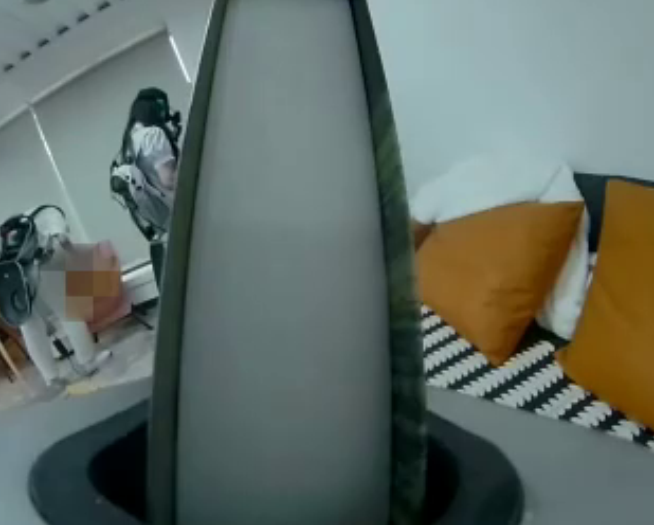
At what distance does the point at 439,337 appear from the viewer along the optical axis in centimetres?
83.0

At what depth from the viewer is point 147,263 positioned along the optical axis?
2963 millimetres

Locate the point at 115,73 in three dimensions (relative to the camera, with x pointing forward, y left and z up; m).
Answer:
(2.324, 2.015, 1.799)

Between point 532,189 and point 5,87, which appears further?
point 5,87

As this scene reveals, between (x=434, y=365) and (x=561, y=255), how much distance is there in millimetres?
383

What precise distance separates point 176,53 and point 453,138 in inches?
106.02

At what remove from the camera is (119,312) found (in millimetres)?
2327

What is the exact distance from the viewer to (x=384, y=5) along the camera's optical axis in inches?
43.58

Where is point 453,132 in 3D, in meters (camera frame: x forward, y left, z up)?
(1.179, -0.513, 0.495)

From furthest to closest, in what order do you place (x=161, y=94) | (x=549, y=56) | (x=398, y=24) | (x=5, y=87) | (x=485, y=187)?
(x=5, y=87) > (x=161, y=94) > (x=398, y=24) > (x=485, y=187) > (x=549, y=56)

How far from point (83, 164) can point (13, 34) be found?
1.40 meters

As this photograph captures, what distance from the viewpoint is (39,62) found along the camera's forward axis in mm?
1938

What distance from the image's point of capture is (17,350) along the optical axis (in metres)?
2.38

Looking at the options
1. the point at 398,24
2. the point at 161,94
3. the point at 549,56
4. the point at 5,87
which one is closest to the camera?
the point at 549,56

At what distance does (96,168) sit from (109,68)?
3.334ft

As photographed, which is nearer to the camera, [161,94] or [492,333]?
[492,333]

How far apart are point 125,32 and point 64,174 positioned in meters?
1.56

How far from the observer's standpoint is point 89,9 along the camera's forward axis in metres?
1.81

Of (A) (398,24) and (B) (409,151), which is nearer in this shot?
(A) (398,24)

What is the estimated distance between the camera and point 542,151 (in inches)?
32.09

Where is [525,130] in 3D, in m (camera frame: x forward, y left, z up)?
(0.839, -0.598, 0.365)

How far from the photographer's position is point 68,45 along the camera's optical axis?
1972 mm

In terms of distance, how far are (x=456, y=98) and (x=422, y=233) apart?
514mm
